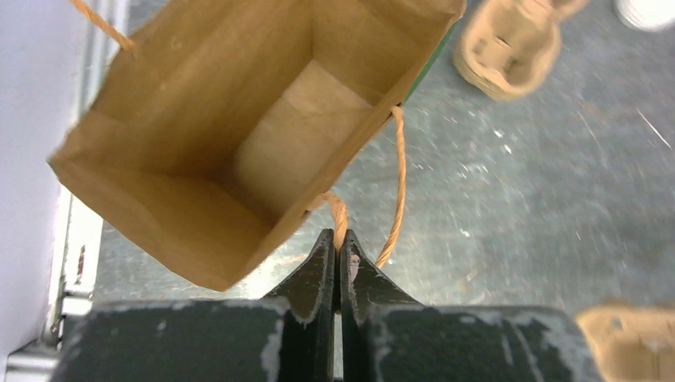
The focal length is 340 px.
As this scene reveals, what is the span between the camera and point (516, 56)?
0.431 m

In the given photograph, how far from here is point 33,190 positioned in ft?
1.357

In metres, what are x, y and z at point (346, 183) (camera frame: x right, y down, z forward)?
(0.005, -0.011, 0.450)

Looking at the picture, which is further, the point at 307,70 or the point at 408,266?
the point at 408,266

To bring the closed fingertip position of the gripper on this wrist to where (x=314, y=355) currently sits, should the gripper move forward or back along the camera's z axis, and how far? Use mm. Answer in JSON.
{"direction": "back", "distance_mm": 96}

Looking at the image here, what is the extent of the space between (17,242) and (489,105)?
24.09 inches

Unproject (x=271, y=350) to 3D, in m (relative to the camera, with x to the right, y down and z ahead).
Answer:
(-0.007, 0.015, 0.032)

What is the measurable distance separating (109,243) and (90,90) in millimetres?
195

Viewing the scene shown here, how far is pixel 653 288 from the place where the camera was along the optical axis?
0.485 metres

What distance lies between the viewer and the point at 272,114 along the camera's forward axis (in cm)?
42.9

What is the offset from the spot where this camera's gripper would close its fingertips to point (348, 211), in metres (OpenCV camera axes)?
(0.009, 0.006, 0.303)

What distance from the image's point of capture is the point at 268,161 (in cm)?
42.8

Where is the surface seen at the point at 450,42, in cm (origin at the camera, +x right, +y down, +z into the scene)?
(14.3, -20.0, 45.8)

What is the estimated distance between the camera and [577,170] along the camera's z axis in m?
0.474

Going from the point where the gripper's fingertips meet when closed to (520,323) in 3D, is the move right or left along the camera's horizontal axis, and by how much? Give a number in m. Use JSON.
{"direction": "right", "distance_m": 0.019}

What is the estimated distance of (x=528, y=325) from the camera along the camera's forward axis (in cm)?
3.2

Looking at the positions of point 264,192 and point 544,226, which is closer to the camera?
point 264,192

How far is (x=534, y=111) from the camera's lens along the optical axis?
468 mm

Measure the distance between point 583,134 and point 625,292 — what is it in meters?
0.232

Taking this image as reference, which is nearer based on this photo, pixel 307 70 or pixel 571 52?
pixel 307 70

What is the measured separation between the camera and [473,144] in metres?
0.462

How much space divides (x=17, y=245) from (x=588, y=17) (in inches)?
31.11

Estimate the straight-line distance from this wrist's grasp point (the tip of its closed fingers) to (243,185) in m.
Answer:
0.303

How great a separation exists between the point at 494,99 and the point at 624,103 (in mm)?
190

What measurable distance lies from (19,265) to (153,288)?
0.155 metres
